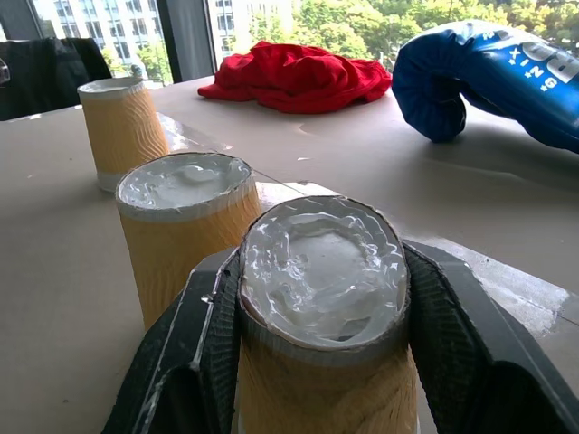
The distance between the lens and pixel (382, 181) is 11.9 inches.
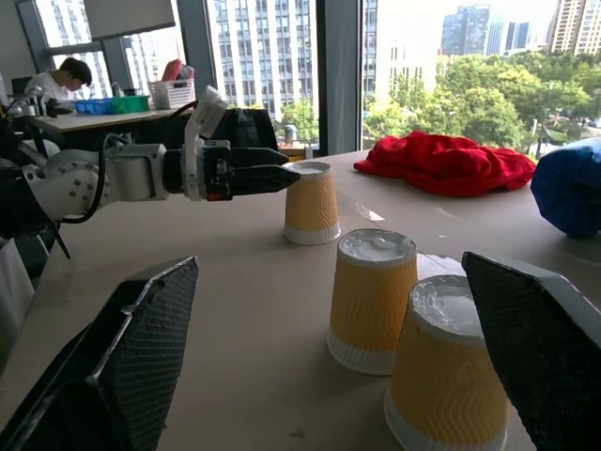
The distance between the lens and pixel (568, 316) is 2.5 inches.
